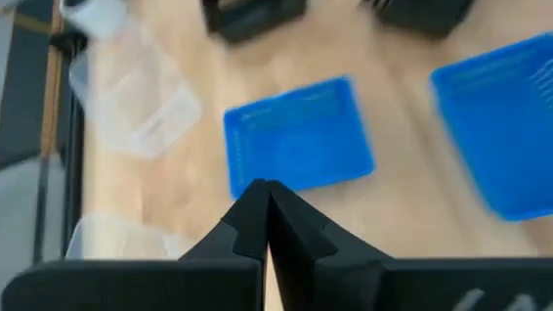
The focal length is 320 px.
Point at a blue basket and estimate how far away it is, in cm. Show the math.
Pixel: (492, 87)
Edges: (492, 52), (492, 209)
Apparent span = 209 - 52 = 157 px
Physical span ≈ 15.0 cm
Depth = focal length * physical span / apparent span = 320 * 15.0 / 157 = 30.6 cm
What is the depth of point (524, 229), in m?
0.294
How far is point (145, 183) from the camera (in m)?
0.474
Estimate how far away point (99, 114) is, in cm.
55.5
